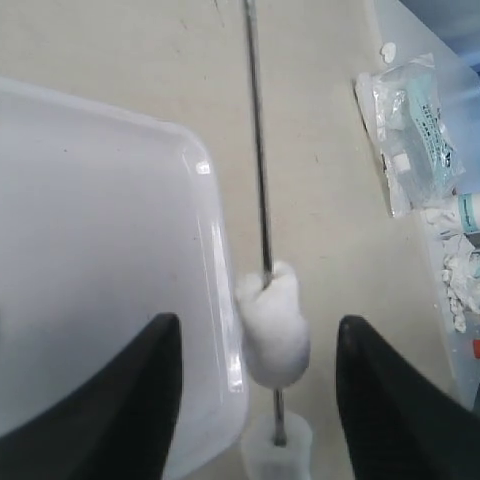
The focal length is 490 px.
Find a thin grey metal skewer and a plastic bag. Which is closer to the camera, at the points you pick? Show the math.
Thin grey metal skewer: pixel (250, 44), depth ≈ 44.0 cm
Plastic bag: pixel (423, 165), depth ≈ 74.1 cm
Comparison: 44.0 < 74.1
Closer: thin grey metal skewer
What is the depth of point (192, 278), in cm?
30.1
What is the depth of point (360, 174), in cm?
61.8
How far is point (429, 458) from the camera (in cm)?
6.4
